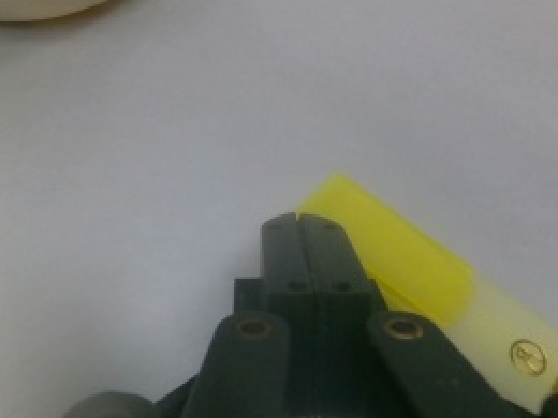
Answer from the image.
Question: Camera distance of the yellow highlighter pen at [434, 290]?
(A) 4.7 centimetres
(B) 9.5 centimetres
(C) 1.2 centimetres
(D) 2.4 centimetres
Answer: B

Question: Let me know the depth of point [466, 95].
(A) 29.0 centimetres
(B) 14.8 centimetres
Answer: B

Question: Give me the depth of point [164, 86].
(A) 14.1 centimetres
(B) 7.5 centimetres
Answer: A

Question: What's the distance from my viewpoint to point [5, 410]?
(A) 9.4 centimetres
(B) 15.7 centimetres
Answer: A

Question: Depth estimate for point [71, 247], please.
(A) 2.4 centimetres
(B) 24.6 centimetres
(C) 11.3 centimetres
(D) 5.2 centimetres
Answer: C

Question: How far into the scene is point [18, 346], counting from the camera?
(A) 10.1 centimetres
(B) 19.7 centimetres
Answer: A

